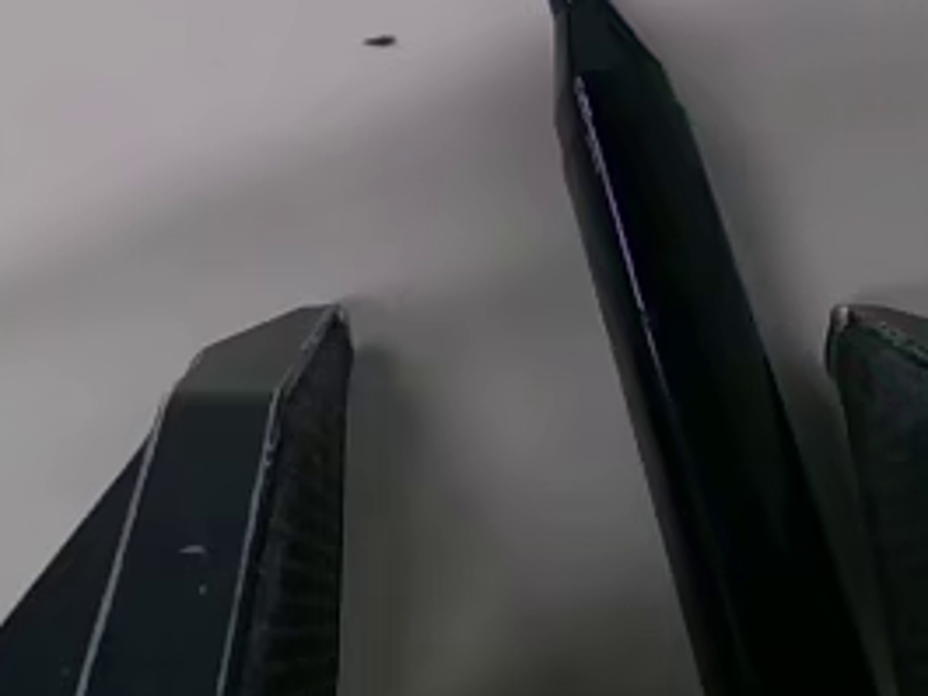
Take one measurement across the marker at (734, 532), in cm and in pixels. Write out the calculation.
Actual span ≈ 1.1 cm
Edge pixels: (669, 554), (819, 505)
Span in pixels = sqrt((819 - 669)^2 + (554 - 505)^2) = 158 px
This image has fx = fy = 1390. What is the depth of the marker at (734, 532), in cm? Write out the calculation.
Depth = focal length * actual span / span in pixels = 1390 * 1.1 / 158 = 9.7 cm
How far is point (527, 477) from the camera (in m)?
0.103
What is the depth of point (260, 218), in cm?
11.3
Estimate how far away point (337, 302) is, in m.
0.110
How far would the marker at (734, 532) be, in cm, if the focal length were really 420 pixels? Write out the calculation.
Depth = focal length * actual span / span in pixels = 420 * 1.1 / 158 = 2.9 cm
